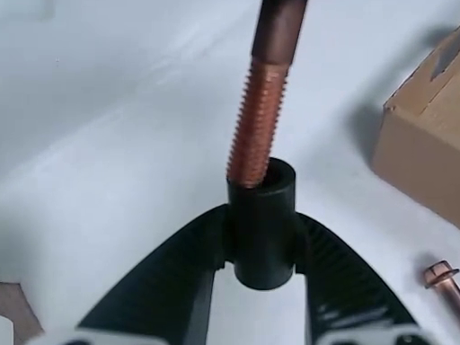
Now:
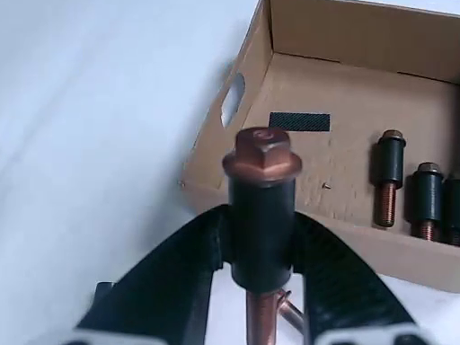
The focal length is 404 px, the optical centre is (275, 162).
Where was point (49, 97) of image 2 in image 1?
[252, 11]
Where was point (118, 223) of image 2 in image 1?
[285, 139]
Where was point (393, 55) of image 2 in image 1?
out of view
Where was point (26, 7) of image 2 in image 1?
out of view
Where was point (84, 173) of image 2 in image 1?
hidden
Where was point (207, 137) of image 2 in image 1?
[418, 78]
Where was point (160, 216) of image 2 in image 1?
[328, 147]
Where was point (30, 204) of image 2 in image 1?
[211, 95]
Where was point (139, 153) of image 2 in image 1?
[323, 84]
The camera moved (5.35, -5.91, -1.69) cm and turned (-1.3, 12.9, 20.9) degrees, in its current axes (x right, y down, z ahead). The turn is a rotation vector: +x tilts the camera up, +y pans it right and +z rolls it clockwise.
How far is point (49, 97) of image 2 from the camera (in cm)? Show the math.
Same point in image 1: (252, 11)
Lens distortion: small
Without the rotation = (252, 11) rotated by (1.3, -12.9, -20.9) degrees = (101, 28)
Disparity in y = 28 − 97 = -69 px
Pixels from centre = 28 − 162 = -134 px
Depth = (focal length × move down − pixels from centre × move ahead) / disparity = (404 × (-5.91) − (-134) × (-1.69)) / (-69) = (-2387.64 − 226.46) / (-69) = -2614.1 / (-69) = 37.9 cm
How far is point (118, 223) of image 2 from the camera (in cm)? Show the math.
Same point in image 1: (285, 139)
Lens distortion: small
Without the rotation = (285, 139) rotated by (1.3, -12.9, -20.9) degrees = (184, 144)
Disparity in y = 144 − 223 = -79 px
Pixels from centre = 144 − 162 = -18 px
Depth = (focal length × move down − pixels from centre × move ahead) / disparity = (404 × (-5.91) − (-18) × (-1.69)) / (-79) = (-2387.64 − 30.42) / (-79) = -2418.06 / (-79) = 30.6 cm
